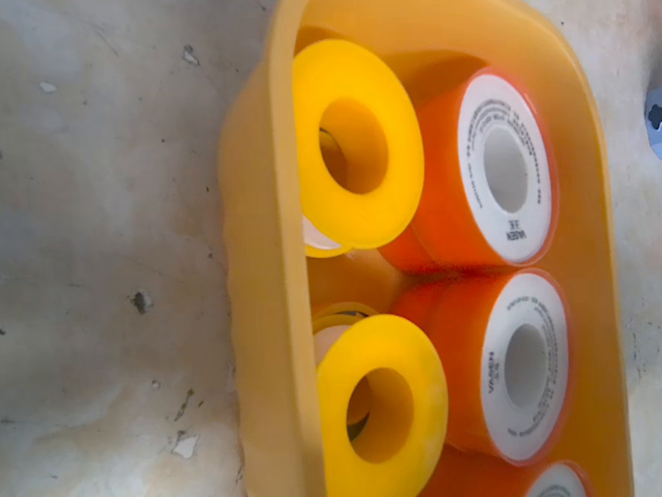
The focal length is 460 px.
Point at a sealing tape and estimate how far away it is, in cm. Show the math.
Location: (487, 212)
Opposite edges: (460, 269), (508, 81)
Span in the image = √((508 - 460)² + (269 - 81)²) = 194 px
Physical span ≈ 7.2 cm
Distance from the camera = focal length · physical span / span in the image = 460 · 7.2 / 194 = 17.1 cm
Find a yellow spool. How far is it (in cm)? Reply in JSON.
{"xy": [356, 118], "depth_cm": 14.4}
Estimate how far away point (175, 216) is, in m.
0.151
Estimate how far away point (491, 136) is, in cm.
17.5
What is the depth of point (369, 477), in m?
0.136
